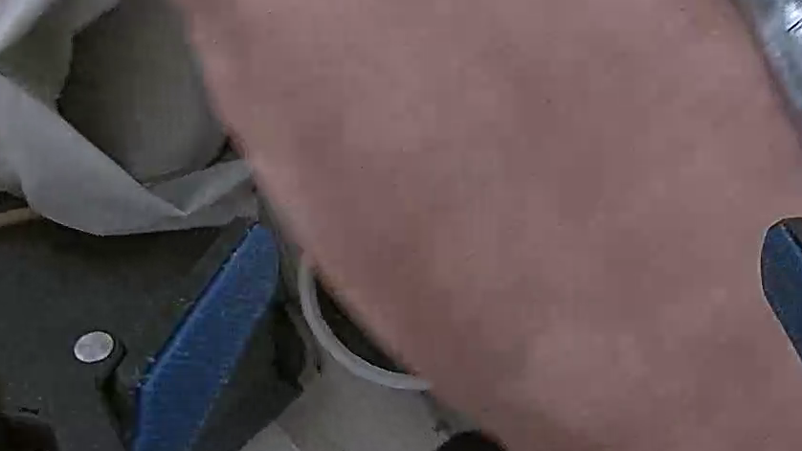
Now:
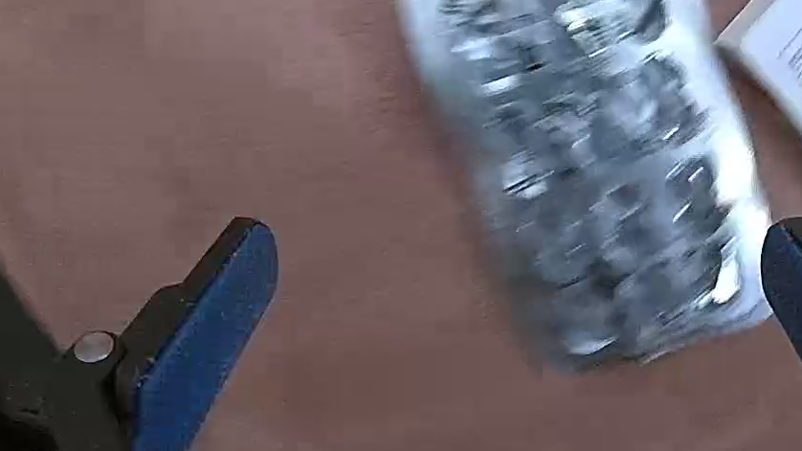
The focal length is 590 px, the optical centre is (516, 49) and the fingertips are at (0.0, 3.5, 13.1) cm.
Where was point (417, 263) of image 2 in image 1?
[731, 109]
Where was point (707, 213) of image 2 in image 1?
out of view
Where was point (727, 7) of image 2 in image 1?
out of view
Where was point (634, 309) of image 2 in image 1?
out of view
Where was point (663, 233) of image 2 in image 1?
out of view
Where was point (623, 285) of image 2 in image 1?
out of view
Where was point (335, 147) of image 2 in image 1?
[659, 23]
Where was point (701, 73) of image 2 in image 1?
out of view
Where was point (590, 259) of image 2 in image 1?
out of view
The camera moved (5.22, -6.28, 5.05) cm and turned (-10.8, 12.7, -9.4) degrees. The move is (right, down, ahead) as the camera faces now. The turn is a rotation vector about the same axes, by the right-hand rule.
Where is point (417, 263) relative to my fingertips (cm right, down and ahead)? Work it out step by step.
Match in image 1: (731, 109)
Lens distortion: small
Corrected for the turn = (731, 109) rotated by (10.8, -12.7, 9.4) degrees = (588, 19)
Parallax in y = 19 - 263 = -244 px
Pixels from centre = 19 - 49 = -30 px
Depth = (focal length * move down - pixels from centre * move ahead) / parallax = (590 * (-6.28) - (-30) * 5.05) / (-244) = (-3705.2 - (-151.5)) / (-244) = -3553.7 / (-244) = 14.6 cm
Right of the camera ~ -2.6 cm
Down from the camera ~ 5.6 cm
From the fingertips = (right, down, depth) - fingertips = (-2.6, 5.6, 14.6) - (0.0, 3.5, 13.1) = (-2.6, 2.1, 1.5) cm
Would closing now pinch that exact spot? no
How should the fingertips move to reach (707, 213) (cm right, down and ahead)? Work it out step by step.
Match in image 1: out of view, so can't triangulate
Depth by eye ~ 14.2 cm
Right of the camera ~ 4.9 cm
Down from the camera ~ 4.2 cm
From the fingertips = (right, down, depth) - fingertips = (4.9, 4.2, 14.2) - (0.0, 3.5, 13.1) = (4.9, 0.7, 1.1) cm
Would closing now pinch that exact spot? maybe
